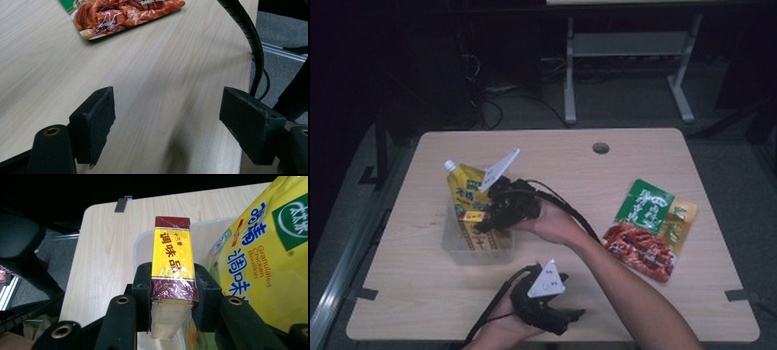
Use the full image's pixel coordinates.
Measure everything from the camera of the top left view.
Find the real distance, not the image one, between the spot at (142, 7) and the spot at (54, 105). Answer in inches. 6.9
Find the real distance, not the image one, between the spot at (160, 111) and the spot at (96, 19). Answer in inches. 6.1
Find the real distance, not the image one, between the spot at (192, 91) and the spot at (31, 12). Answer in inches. 10.4
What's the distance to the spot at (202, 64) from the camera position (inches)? 7.3
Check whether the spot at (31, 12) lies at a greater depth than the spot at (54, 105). yes
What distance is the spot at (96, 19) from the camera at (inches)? 8.4
